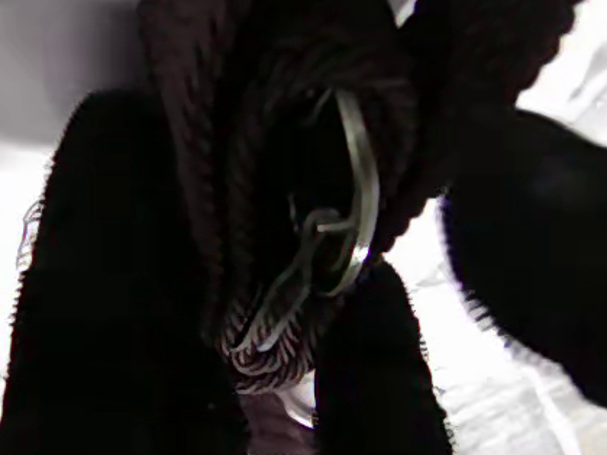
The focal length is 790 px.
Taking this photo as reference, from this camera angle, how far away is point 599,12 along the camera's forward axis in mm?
162

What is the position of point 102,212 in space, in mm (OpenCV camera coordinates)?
(-26, -2, 101)

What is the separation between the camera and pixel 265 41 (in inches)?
3.42

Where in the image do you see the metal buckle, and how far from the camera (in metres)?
(332, 226), 0.104 metres

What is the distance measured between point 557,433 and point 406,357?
516 mm

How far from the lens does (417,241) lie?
0.239m

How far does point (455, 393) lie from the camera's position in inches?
16.03

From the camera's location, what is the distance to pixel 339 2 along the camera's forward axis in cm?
9.0

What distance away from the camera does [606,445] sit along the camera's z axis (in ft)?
2.315

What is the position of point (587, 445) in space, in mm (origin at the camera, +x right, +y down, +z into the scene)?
(221, 170, 679)

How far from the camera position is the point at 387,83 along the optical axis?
0.296 feet

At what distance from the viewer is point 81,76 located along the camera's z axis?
0.131m
